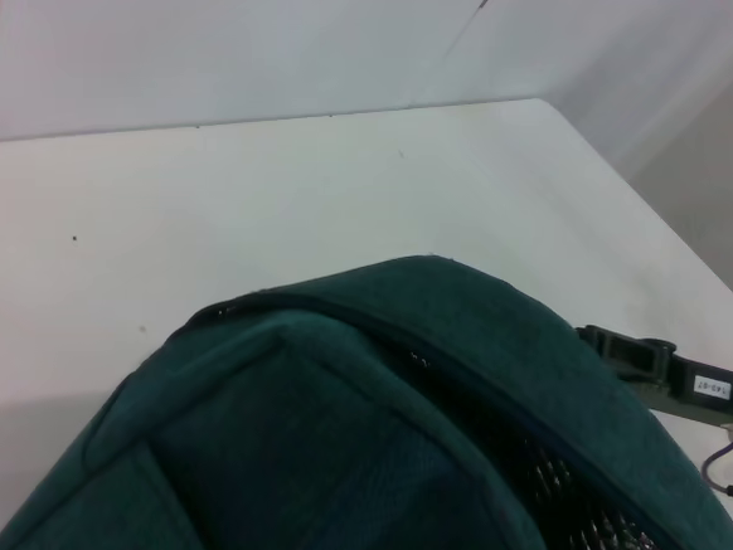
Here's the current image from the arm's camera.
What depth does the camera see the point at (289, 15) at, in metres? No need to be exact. 0.45 metres
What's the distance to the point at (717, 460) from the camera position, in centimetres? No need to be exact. 58 centimetres
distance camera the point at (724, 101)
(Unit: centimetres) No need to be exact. 136 centimetres
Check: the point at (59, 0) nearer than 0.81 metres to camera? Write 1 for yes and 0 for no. 1
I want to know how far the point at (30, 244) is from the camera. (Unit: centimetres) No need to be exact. 37 centimetres
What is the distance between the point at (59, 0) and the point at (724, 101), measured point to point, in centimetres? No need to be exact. 128 centimetres
